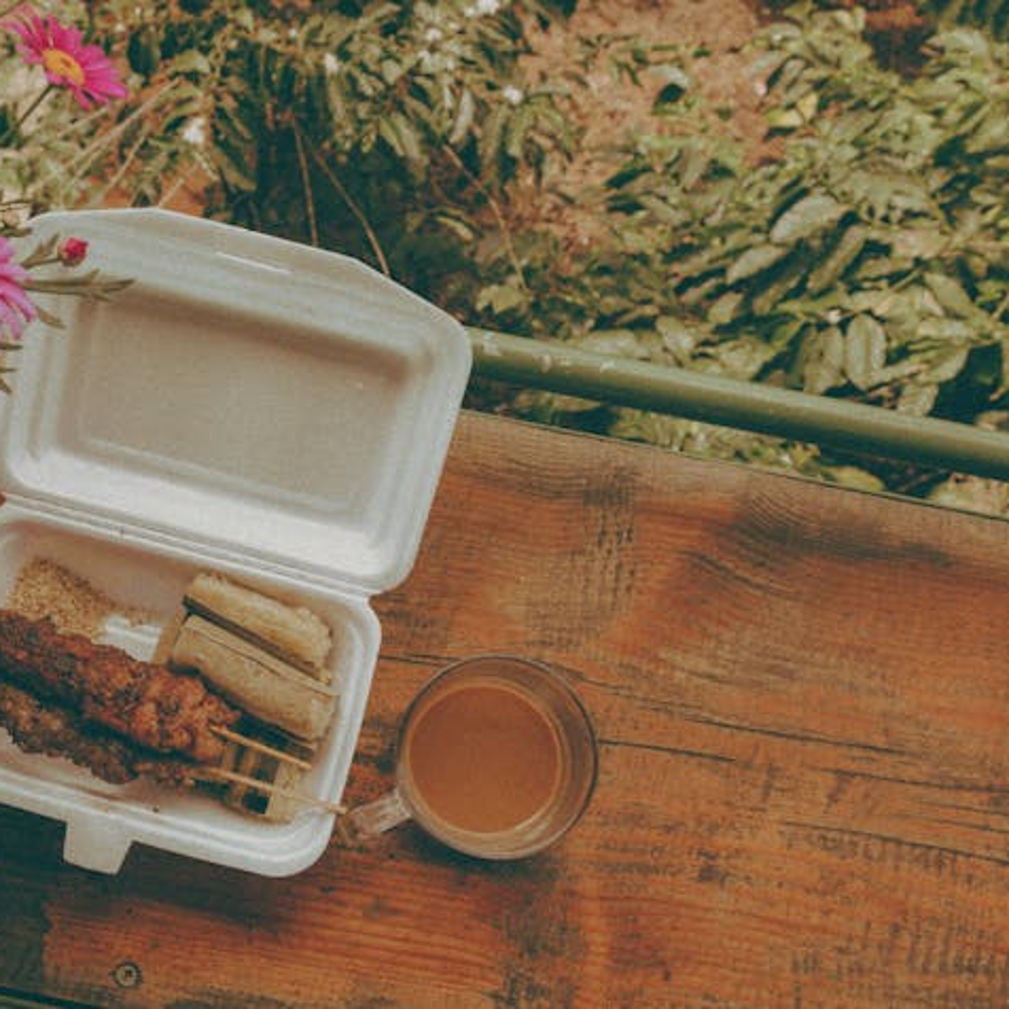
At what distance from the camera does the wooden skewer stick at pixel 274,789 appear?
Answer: The depth is 48.1 cm.
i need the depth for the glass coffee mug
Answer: Its depth is about 53.3 cm.
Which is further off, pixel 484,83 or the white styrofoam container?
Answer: pixel 484,83
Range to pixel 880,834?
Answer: 55.7 cm, roughly.
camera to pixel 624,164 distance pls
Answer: It's 78.0 cm away.
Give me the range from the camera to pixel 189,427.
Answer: 53.0 cm from the camera.
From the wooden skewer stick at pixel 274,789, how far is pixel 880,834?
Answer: The distance is about 27.3 cm.
